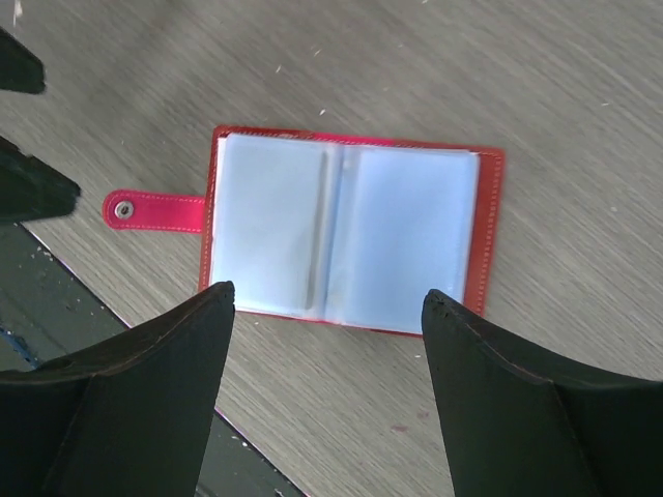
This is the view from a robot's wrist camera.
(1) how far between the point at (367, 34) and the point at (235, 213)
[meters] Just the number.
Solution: 0.120
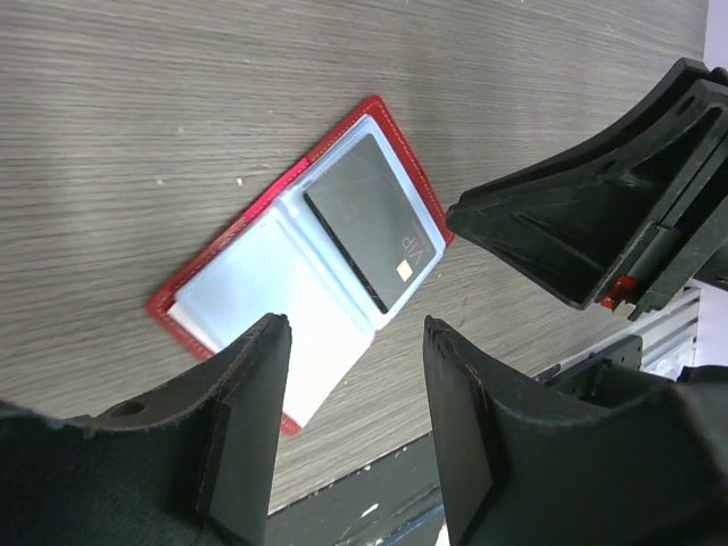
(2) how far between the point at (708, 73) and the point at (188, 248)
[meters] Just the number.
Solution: 0.224
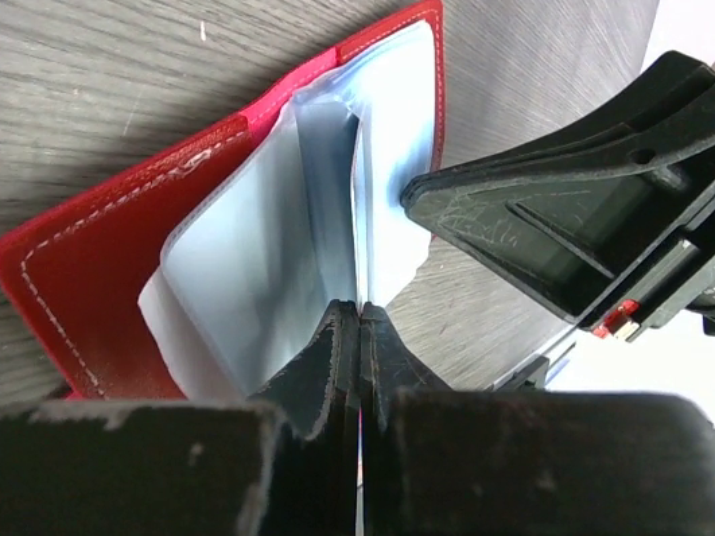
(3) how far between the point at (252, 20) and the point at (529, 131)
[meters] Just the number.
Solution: 0.242
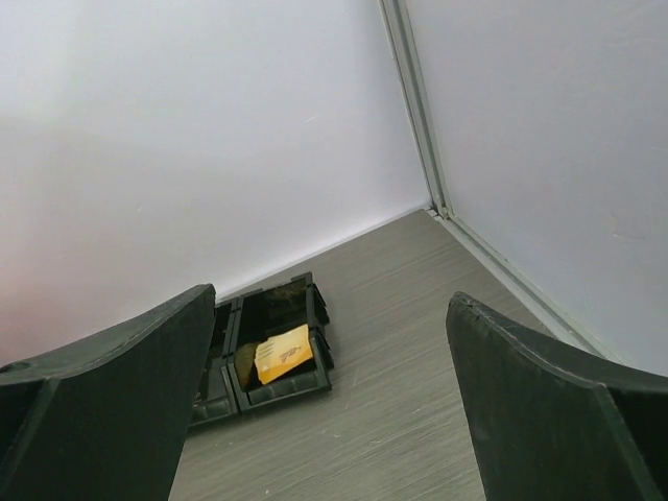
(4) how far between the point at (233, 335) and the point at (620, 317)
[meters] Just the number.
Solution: 0.454
